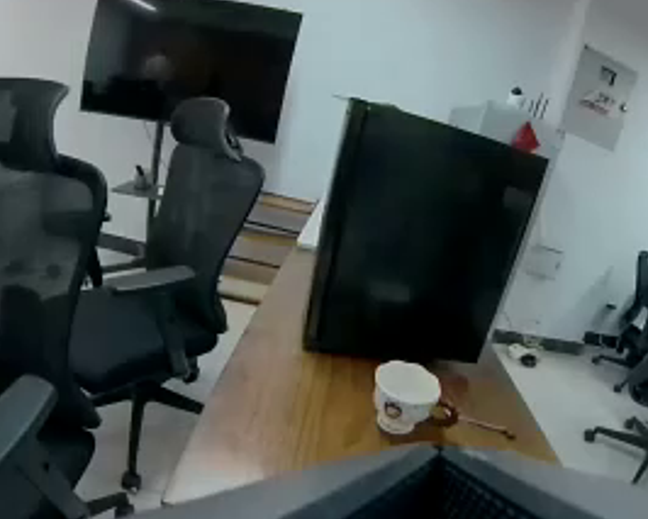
Prompt: Judge whether the surface at x=468, y=201 lies more than 12 inches away from the camera. True or false?
Response: True

Prompt: Judge whether the surface at x=420, y=205 lies more than 60 inches away from the camera. True or false?
Response: False

Prompt: Judge whether the surface at x=520, y=451 lies more than 10 inches away from the camera. True or false?
Response: True

Prompt: Judge whether the surface at x=607, y=420 lies more than 200 inches away from the camera. True or false?
Response: False

Prompt: Judge whether the surface at x=303, y=449 lies more than 40 inches away from the camera. True or false?
Response: False

